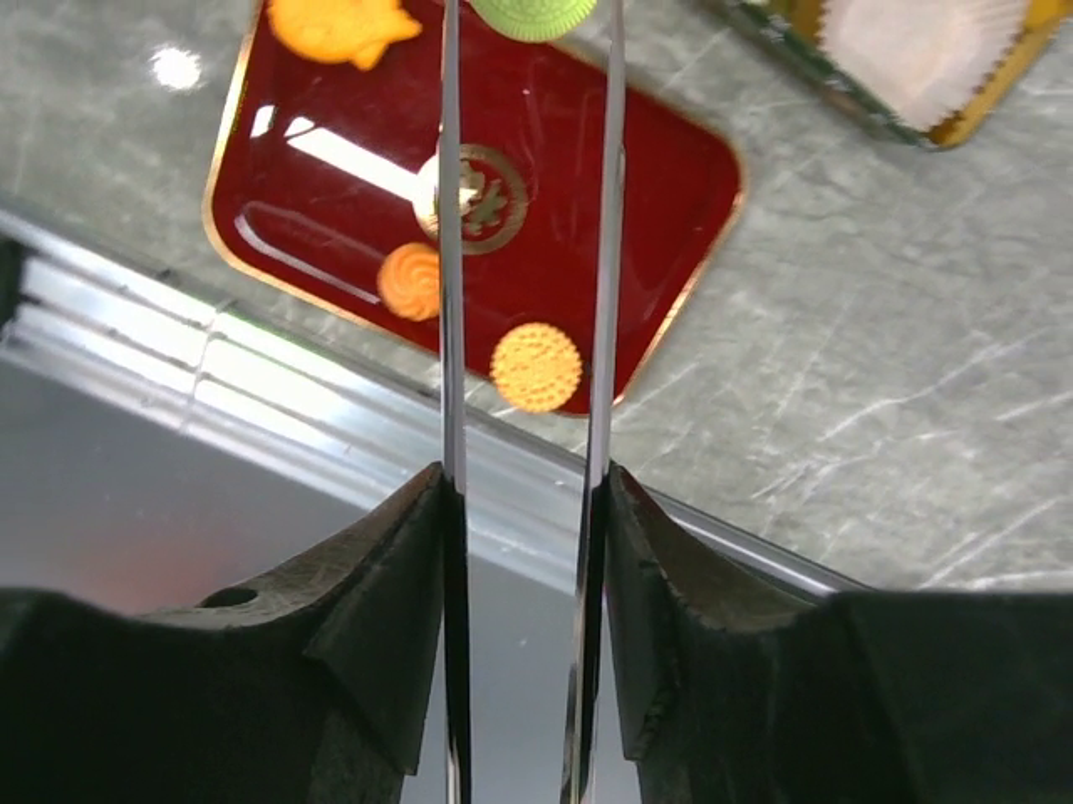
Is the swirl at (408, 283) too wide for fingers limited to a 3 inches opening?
no
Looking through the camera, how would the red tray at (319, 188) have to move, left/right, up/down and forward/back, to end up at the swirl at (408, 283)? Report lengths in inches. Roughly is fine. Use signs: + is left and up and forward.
(-2, -2, +0)
